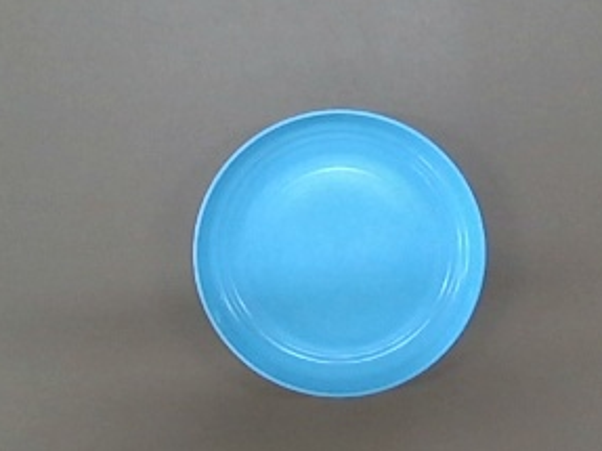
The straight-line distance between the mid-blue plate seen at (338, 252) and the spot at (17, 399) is 25.6 cm.
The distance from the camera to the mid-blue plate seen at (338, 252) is 56.8 cm.
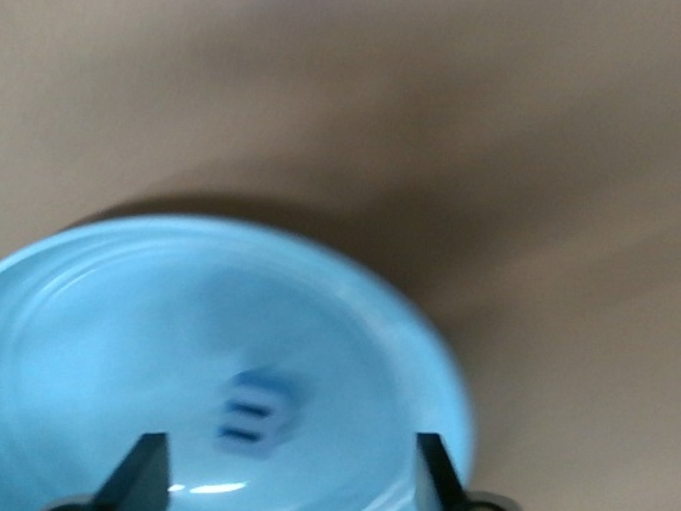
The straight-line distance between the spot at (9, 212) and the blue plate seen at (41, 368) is 6.2 cm.
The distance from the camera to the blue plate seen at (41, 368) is 20.1 cm.
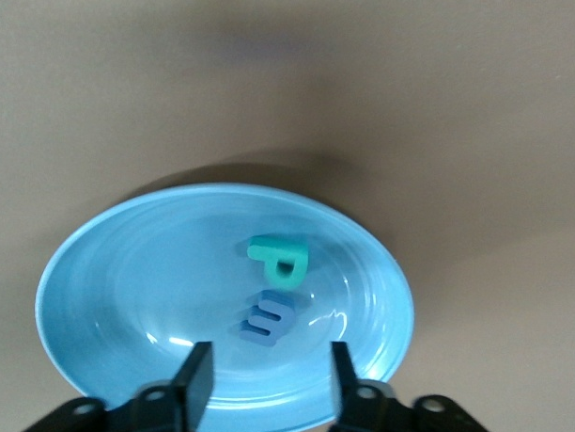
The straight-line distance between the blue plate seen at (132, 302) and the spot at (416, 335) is 17.8 cm.
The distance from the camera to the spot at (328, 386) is 23.9 cm.
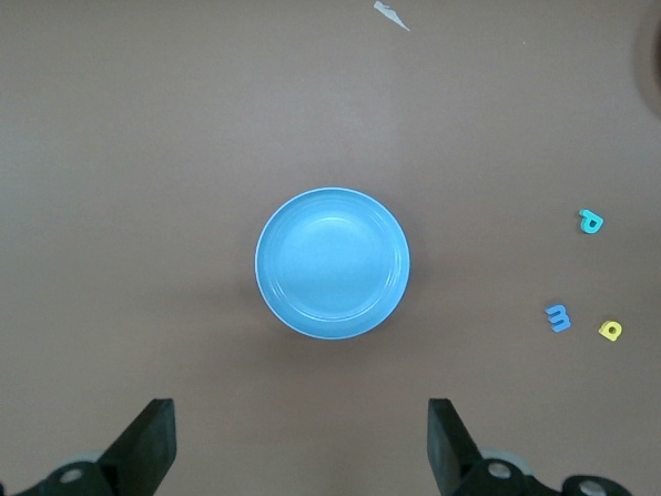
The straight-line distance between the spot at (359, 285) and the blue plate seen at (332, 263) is 4.7 cm.
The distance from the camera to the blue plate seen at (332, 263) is 56.9 cm.
